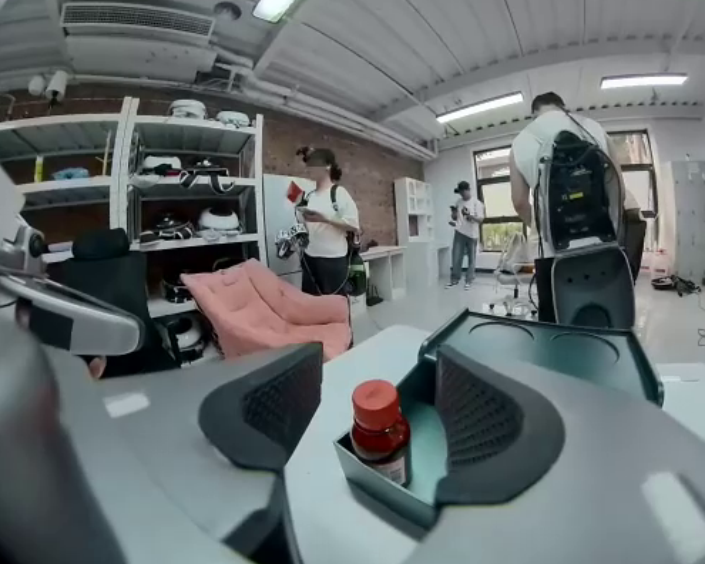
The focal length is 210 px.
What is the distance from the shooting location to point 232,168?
1.962m

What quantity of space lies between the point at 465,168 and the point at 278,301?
4349 mm

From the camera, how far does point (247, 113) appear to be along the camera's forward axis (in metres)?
1.985

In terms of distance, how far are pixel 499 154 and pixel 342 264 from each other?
419.1 cm

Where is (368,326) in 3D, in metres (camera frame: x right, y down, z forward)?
(0.164, 0.487, 2.337)

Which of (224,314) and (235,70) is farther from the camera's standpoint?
(235,70)

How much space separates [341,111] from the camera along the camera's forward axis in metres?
2.260

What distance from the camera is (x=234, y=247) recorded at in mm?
2158

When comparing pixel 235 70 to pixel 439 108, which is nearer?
pixel 235 70

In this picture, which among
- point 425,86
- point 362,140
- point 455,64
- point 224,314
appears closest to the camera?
point 224,314

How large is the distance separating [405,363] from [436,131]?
465.7 cm

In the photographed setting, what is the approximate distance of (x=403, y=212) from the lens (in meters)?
3.630

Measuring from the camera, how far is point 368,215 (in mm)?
3368

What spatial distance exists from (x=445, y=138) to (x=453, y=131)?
31.4 cm

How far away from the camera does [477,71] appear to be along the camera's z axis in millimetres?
1549

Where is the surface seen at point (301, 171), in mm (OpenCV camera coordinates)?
(-699, -1416, 2565)

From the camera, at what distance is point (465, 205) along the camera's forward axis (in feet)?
9.194
